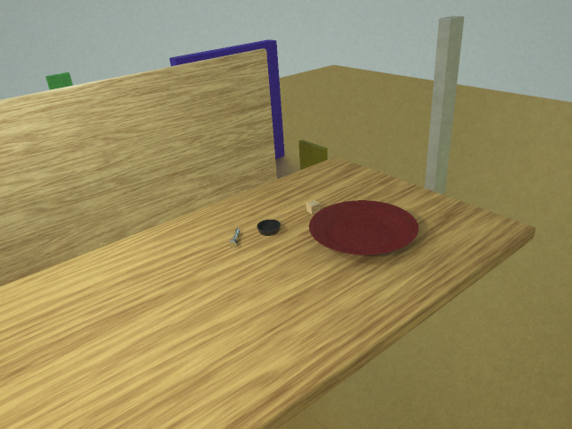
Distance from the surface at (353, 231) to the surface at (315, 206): 11.7 centimeters
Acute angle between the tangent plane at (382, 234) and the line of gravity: 90°
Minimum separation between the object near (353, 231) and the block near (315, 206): 2.5 centimeters
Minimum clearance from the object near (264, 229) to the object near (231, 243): 3.6 centimeters
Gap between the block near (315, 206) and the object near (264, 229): 8.5 centimeters
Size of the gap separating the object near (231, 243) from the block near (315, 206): 16.5 centimeters
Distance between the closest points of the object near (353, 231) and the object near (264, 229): 6.3 centimeters
